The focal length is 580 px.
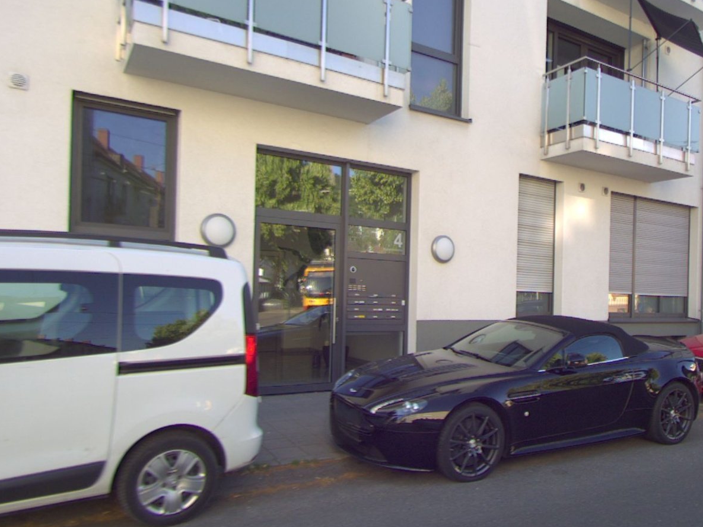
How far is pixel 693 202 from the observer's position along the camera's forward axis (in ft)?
38.9

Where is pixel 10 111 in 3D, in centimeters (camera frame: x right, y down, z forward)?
(-338, -146, 653)

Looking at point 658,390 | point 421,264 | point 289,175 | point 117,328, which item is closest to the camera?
point 117,328

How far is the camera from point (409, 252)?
866cm

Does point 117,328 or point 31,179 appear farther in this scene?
point 31,179

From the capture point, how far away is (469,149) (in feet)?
29.9

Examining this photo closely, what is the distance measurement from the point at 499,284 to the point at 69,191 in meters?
6.06

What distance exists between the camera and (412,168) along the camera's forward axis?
28.6 ft

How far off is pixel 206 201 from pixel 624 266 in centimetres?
811

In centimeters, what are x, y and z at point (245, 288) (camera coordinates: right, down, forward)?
(-73, 18, 431)

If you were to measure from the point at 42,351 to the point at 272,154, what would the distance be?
706 centimetres

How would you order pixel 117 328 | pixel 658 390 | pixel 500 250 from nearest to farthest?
pixel 117 328
pixel 658 390
pixel 500 250

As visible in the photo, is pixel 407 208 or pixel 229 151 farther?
pixel 407 208

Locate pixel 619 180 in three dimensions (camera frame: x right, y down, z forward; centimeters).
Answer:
(518, -155, 1074)

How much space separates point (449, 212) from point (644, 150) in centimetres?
388

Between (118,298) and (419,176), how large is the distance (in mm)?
5569

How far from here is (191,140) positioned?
7299mm

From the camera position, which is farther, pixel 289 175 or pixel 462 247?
pixel 289 175

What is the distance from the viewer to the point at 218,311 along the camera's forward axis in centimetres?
417

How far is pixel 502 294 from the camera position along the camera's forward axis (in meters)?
9.37

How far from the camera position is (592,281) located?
10336 mm

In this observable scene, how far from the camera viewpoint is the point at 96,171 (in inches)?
444

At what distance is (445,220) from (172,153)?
389cm
